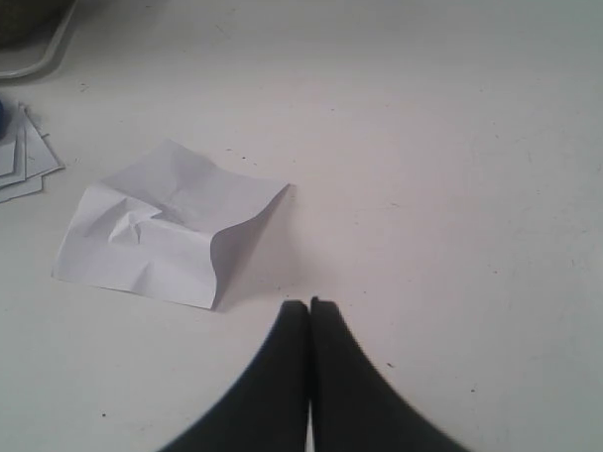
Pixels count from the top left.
**Of the spot at (x=340, y=84) and the spot at (x=448, y=392), which has the smaller depth?**
the spot at (x=448, y=392)

**Which is closer to where the photo was taken from, the spot at (x=571, y=202) or the spot at (x=573, y=343)?**
the spot at (x=573, y=343)

**I need to know which of the spot at (x=336, y=99) and the spot at (x=274, y=17) is farther from the camera.**
the spot at (x=274, y=17)

**how far away is the spot at (x=29, y=298) from the camera in this shot
A rough figure will do. Spell it out.**
twenty-nine centimetres

**Estimate, in the real 3D scene, the distance from the spot at (x=448, y=392) to the spot at (x=274, y=17). A rough figure will do. Spell it out.**
forty-six centimetres

